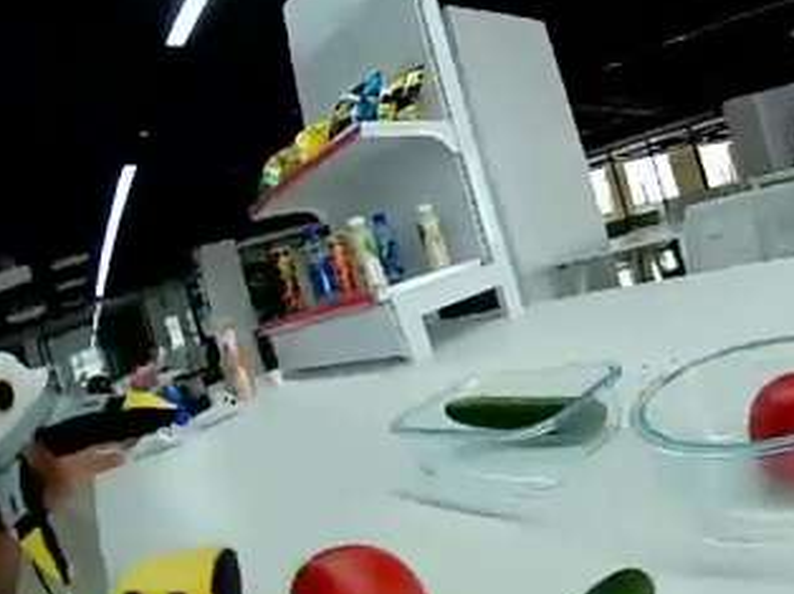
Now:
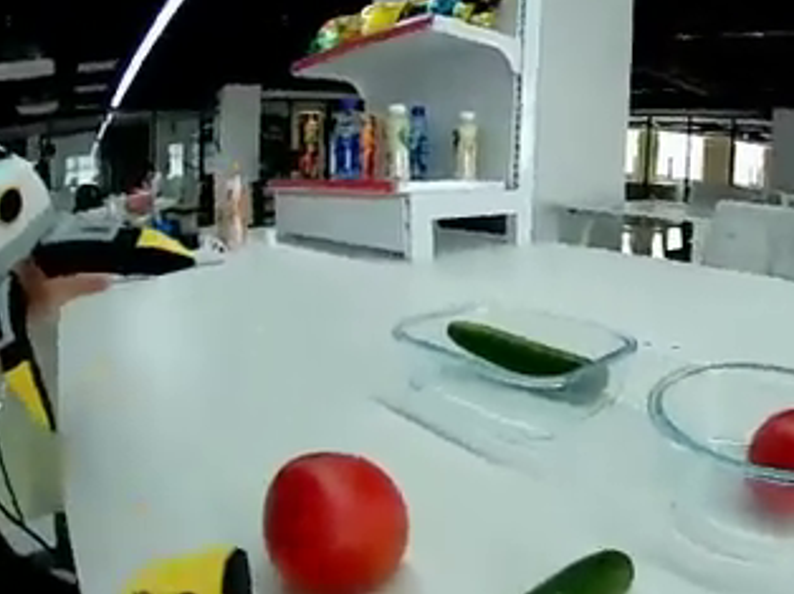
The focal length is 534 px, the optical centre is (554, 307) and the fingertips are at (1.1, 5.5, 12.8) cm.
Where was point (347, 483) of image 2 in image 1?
[364, 573]
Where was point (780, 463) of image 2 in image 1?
[775, 433]
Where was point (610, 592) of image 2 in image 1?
out of view
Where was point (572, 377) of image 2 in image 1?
[561, 419]
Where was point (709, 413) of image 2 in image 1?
[695, 410]
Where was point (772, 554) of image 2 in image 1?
out of view
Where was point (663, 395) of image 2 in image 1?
[646, 408]
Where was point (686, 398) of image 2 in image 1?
[669, 403]
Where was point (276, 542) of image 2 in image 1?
out of view
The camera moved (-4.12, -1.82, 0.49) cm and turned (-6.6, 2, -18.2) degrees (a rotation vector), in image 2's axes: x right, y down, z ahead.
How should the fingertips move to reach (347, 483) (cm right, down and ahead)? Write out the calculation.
In image 1: (364, 573)
Lens distortion: too large to triangulate
Depth by eye ≈ 22.3 cm
Right of the camera ≈ -9.5 cm
Down from the camera ≈ 8.1 cm
From the fingertips = (right, down, depth) − fingertips = (-9.5, 8.1, 22.3) − (1.1, 5.5, 12.8) = (-10.6, 2.6, 9.5) cm
Is that point where the fingertips would close? no
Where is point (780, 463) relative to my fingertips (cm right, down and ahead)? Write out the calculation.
In image 1: (775, 433)
Lens distortion: too large to triangulate
Depth by eye ≈ 28.7 cm
Right of the camera ≈ 13.4 cm
Down from the camera ≈ 9.3 cm
From the fingertips = (right, down, depth) − fingertips = (13.4, 9.3, 28.7) − (1.1, 5.5, 12.8) = (12.3, 3.8, 15.9) cm
Is that point where the fingertips would close? no
